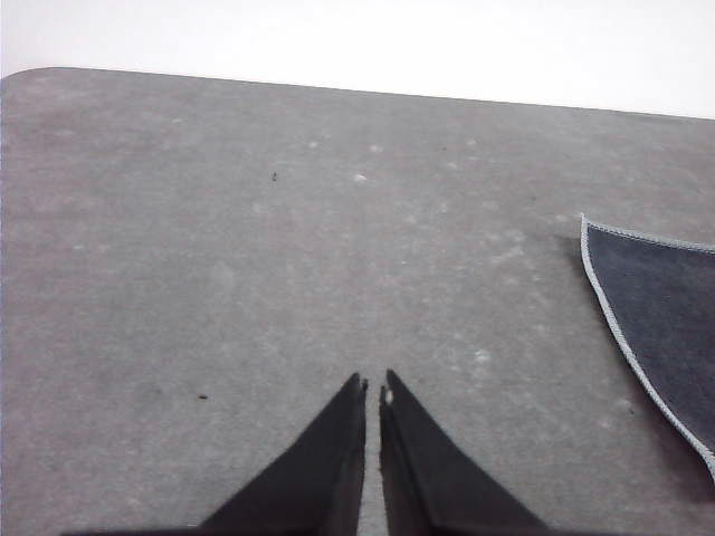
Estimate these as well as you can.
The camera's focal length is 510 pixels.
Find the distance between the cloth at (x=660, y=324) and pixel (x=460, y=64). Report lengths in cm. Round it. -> 47 cm.
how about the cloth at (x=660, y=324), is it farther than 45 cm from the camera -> No.
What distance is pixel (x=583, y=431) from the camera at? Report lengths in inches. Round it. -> 10 in.
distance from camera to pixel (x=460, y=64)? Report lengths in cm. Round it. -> 68 cm.
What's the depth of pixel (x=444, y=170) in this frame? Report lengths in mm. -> 507 mm.
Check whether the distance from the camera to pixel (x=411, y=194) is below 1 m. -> Yes.
